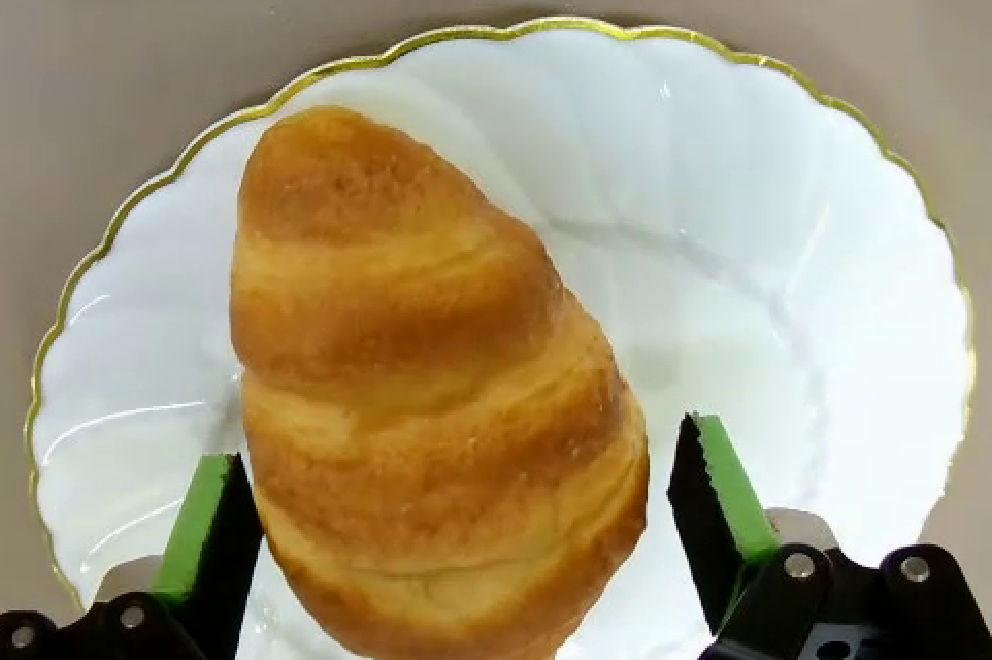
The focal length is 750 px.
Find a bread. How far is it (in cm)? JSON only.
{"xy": [432, 384], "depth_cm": 10.1}
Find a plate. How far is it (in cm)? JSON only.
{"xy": [813, 260], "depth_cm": 13.3}
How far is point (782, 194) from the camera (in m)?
0.127
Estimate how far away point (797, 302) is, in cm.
13.8
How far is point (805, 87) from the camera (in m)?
0.117
